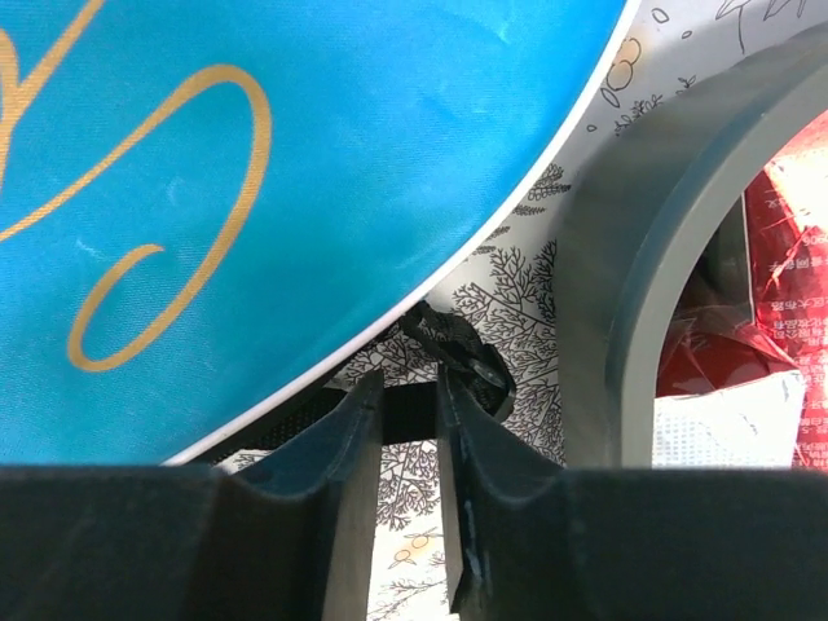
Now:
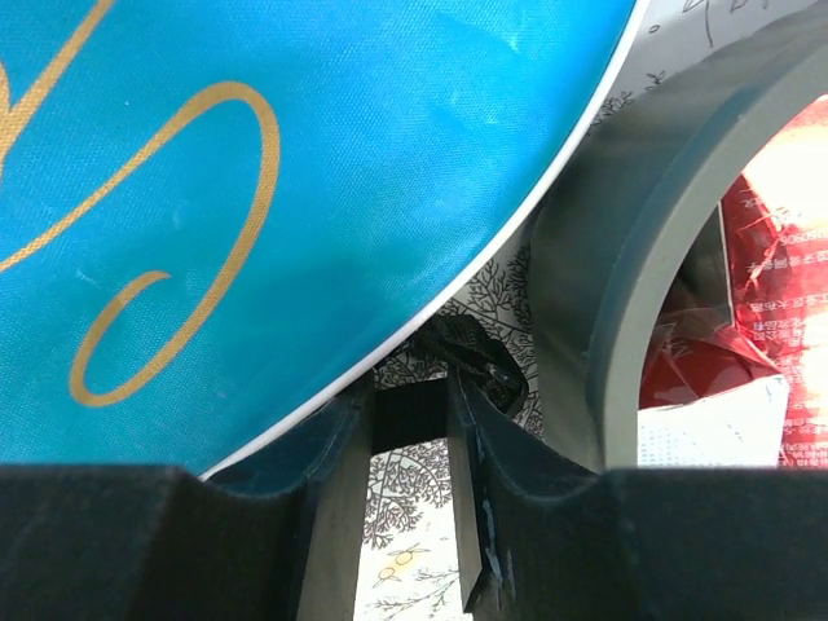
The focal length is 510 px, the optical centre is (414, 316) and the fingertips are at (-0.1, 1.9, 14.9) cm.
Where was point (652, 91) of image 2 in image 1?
[682, 94]
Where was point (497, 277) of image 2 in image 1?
[523, 270]
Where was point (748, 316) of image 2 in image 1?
[768, 314]
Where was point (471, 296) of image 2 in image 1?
[497, 287]
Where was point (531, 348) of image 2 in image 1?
[553, 342]
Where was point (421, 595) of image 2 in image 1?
[434, 580]
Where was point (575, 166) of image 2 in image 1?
[599, 164]
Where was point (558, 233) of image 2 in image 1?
[582, 228]
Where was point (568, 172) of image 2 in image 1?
[593, 170]
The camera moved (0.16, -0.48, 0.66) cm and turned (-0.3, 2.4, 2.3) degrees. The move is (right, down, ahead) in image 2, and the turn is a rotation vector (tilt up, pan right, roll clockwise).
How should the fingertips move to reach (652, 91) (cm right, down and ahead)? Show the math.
In image 1: (682, 94)
Lens distortion: small
With the camera's turn undone = (682, 94) rotated by (0.3, -2.4, -2.3) degrees = (647, 85)
Shift in y = 85 - 91 = -6 px, too small to triangulate
Depth by eye ~ 13.5 cm
Right of the camera = (x - centre x) * depth / focal length = (652 - 414) * 13.5 / 510 = 6.3 cm
Down from the camera = (y - centre y) * depth / focal length = (91 - 316) * 13.5 / 510 = -6.0 cm
From the fingertips = (right, down, depth) - fingertips = (6.3, -6.0, 13.5) - (-0.1, 1.9, 14.9) = (6.4, -7.9, -1.4) cm
Is that point where the fingertips would close? no
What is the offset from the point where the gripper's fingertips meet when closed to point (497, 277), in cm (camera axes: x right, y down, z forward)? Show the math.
In image 1: (523, 270)
Lens distortion: small
With the camera's turn undone = (523, 270) rotated by (0.3, -2.4, -2.3) degrees = (499, 264)
Shift in y = 264 - 277 = -13 px
Pixels from centre = 264 - 316 = -52 px
Depth = (focal length * move down - pixels from centre * move ahead) / shift = (510 * (-0.48) - (-52) * 0.66) / (-13) = (-244.8 - (-34.32)) / (-13) = -210.48 / (-13) = 16.2 cm
Right of the camera = (x - centre x) * depth / focal length = (497 - 414) * 16.2 / 510 = 2.6 cm
Down from the camera = (y - centre y) * depth / focal length = (277 - 316) * 16.2 / 510 = -1.2 cm
From the fingertips = (right, down, depth) - fingertips = (2.6, -1.2, 16.2) - (-0.1, 1.9, 14.9) = (2.7, -3.1, 1.3) cm
Is that point where the fingertips would close? no
